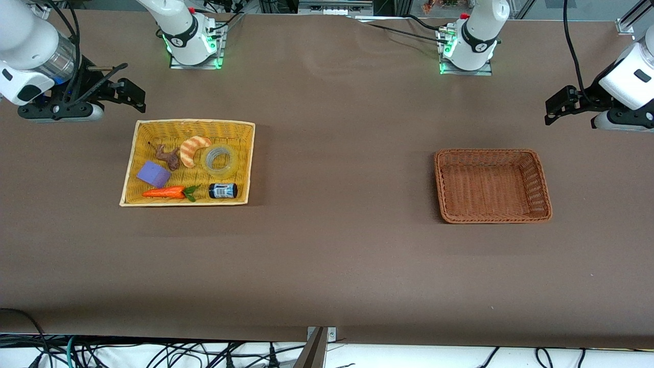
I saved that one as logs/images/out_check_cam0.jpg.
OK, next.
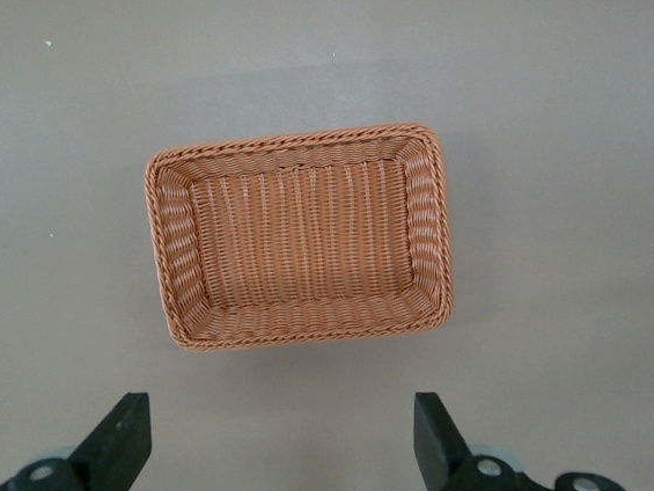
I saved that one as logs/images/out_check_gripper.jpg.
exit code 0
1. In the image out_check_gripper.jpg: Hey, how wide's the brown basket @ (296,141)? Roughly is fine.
The true width of the brown basket @ (296,141) is 334 mm.
